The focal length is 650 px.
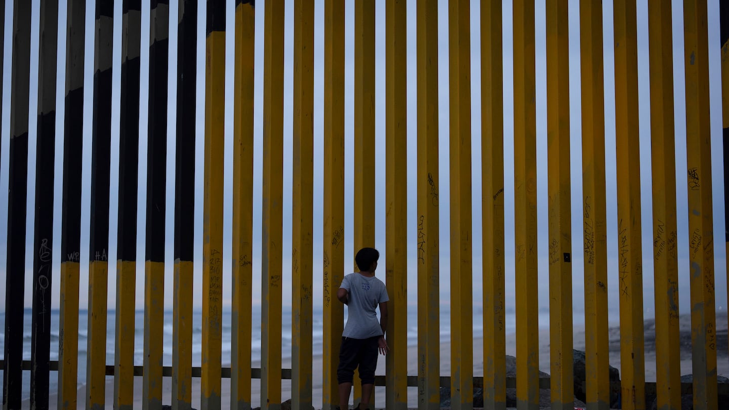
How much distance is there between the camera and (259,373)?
5.89 meters

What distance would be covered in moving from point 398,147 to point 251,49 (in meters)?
1.67

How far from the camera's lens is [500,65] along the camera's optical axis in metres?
5.89

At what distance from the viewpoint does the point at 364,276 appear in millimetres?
5461

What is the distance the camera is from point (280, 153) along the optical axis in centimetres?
594

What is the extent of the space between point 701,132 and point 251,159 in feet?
13.2

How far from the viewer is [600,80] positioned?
19.1 ft

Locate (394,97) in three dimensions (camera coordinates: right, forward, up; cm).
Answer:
(27, 587, 96)

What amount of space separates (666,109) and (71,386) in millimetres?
5936

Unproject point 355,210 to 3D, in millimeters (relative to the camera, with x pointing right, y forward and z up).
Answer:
(-84, 5887, -52)

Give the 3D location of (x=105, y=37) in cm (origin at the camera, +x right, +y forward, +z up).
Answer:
(-251, 634, 163)

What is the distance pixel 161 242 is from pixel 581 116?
158 inches

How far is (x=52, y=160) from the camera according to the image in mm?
6332

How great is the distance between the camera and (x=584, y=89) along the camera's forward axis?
5.88 metres

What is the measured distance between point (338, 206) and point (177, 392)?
2176 mm

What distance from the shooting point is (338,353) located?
5.71 m

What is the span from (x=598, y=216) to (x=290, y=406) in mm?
3658

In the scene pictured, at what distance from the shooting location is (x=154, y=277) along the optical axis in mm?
5961
